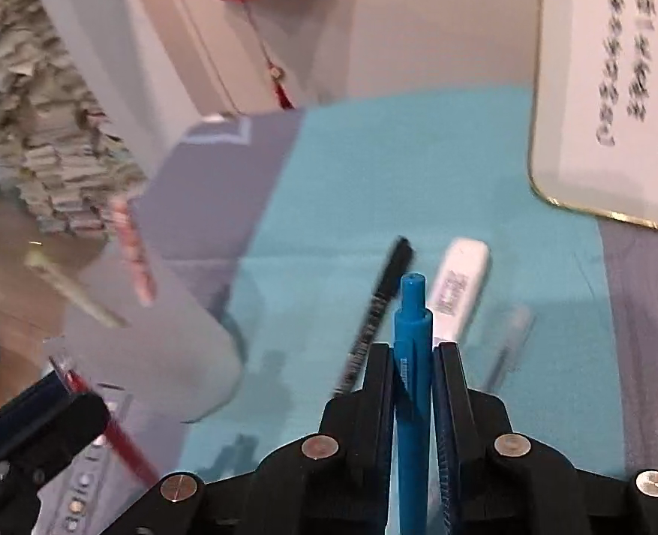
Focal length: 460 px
point-to-point distance the blue pen at x=412, y=423–the spot at pixel x=209, y=380 (inches): 6.8
closer to viewer the blue pen at x=412, y=423 vs the spot at pixel x=503, y=411: spot at pixel x=503, y=411
more distant: the spot at pixel x=423, y=189 or the spot at pixel x=209, y=380: spot at pixel x=423, y=189
